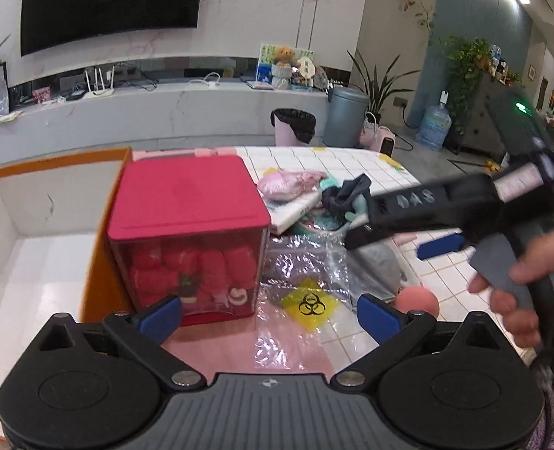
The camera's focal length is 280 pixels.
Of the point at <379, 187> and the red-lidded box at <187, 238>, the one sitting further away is the point at <379, 187>.
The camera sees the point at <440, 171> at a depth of 190.6 centimetres.
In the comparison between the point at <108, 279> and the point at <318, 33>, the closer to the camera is the point at <108, 279>.
